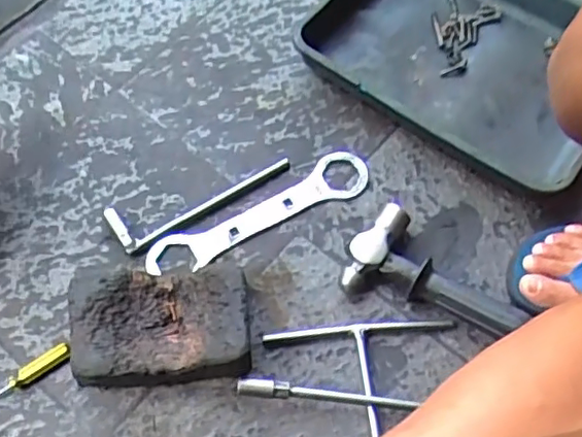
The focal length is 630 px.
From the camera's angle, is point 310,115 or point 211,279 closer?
point 211,279

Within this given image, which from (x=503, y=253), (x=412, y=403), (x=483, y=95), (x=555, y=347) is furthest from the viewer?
(x=483, y=95)

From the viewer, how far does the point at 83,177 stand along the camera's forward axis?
0.72 meters

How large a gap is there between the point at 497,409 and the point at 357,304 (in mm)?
305

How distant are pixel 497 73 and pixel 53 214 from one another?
1.827 feet

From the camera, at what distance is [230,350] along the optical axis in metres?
0.59

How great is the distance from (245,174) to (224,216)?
57mm

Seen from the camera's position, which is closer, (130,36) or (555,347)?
(555,347)

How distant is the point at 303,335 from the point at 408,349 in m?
0.11

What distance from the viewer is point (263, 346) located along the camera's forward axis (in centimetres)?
64.8

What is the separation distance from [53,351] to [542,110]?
0.62 m

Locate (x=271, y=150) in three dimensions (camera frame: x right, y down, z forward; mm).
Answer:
(-23, -79, 745)

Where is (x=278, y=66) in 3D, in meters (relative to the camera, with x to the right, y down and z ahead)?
(-0.016, -0.191, 0.797)

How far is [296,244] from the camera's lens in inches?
27.34

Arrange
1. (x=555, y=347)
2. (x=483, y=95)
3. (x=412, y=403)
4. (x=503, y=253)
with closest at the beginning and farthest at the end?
(x=555, y=347) < (x=412, y=403) < (x=503, y=253) < (x=483, y=95)

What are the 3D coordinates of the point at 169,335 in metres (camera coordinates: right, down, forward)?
(-0.121, 0.116, 0.622)

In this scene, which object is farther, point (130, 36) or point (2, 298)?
point (130, 36)

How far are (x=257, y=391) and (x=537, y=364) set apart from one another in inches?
11.67

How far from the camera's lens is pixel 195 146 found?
29.47 inches

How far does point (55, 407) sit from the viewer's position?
0.62m

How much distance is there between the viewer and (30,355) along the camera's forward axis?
2.095ft

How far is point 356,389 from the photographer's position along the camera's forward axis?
63.0cm

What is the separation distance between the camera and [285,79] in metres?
0.79
